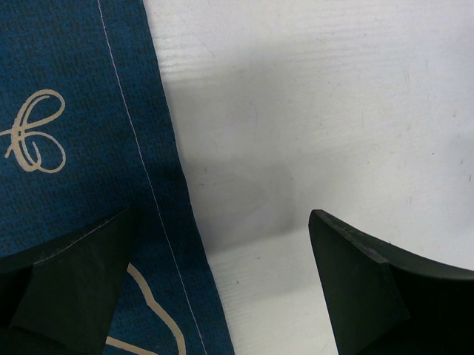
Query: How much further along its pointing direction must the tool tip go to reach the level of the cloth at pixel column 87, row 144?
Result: 0.6 inches along the approach axis.
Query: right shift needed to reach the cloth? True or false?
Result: False.
